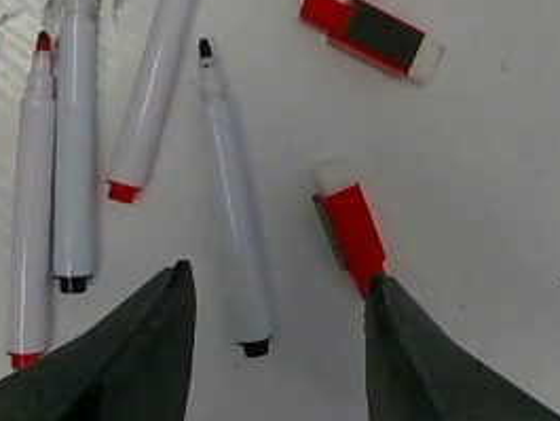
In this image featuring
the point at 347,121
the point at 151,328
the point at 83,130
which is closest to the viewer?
the point at 151,328

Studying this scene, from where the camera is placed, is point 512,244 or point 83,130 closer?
point 83,130

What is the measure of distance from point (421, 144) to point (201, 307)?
0.259ft

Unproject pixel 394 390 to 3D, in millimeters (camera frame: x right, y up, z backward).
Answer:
(14, -21, -98)

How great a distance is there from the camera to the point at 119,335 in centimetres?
10.9

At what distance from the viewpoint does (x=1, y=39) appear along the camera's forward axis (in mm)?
216

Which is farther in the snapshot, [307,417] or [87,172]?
[307,417]

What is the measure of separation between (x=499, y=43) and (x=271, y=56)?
0.069 m

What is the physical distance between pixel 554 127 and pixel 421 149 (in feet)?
0.144

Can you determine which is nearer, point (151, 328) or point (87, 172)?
point (151, 328)

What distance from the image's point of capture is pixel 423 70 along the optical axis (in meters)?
0.230

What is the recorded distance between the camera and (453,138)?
243 millimetres

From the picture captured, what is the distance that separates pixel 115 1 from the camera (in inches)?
8.68

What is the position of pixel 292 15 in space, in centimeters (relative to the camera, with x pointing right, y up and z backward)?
(0.4, 5.4, -23.0)

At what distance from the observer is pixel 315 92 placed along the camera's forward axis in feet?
0.768

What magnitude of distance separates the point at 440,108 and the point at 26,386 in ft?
0.572

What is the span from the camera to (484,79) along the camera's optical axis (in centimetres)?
24.3

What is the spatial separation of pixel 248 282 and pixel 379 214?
43 mm

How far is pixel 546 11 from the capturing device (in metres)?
0.245

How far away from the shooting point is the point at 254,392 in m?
0.240

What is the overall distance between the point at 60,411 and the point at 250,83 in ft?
0.513

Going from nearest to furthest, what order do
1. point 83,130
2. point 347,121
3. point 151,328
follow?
point 151,328 → point 83,130 → point 347,121

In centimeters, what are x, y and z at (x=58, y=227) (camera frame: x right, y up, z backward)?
(-5.8, -0.4, -21.8)
